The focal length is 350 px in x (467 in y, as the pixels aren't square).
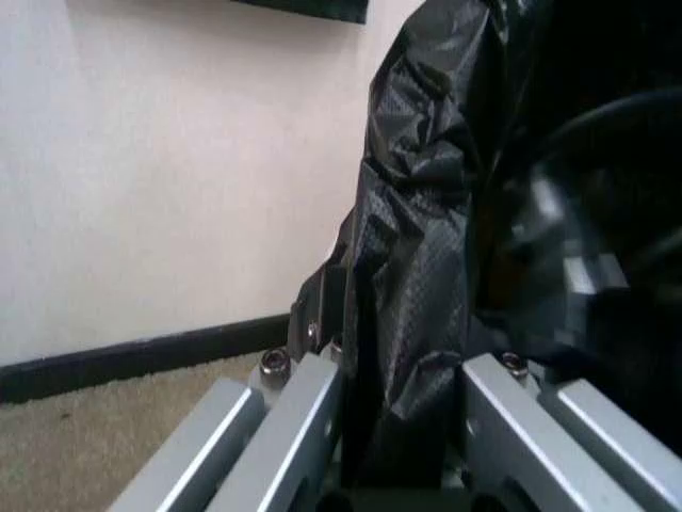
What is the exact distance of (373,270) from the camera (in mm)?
89

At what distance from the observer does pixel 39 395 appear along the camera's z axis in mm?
466

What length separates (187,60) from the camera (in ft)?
1.23

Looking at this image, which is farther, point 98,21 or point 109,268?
point 109,268

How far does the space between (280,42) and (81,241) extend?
11.81 inches

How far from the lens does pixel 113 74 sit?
1.160 ft

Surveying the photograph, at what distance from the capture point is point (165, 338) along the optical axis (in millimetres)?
519

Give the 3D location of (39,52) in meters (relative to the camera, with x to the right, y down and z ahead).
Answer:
(-0.283, -0.147, 0.324)

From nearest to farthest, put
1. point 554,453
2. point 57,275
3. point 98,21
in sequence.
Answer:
1. point 554,453
2. point 98,21
3. point 57,275

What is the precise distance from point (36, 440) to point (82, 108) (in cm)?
32.5

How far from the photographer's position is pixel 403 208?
8.5 cm

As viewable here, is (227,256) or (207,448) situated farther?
(227,256)

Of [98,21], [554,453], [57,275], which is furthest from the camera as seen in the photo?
[57,275]

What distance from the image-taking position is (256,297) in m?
0.56

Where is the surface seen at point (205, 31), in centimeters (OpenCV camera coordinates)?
(-14.4, -18.4, 36.9)

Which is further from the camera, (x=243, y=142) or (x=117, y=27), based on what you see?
(x=243, y=142)

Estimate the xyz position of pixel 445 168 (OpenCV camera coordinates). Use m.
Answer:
(0.027, -0.017, 0.086)

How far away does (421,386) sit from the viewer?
0.08 metres

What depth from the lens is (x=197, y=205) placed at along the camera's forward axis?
0.45 m

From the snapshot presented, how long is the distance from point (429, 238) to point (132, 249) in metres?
0.46

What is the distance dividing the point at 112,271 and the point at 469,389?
1.593 feet

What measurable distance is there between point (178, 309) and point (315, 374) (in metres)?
0.49

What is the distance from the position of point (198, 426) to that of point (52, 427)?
0.53 metres
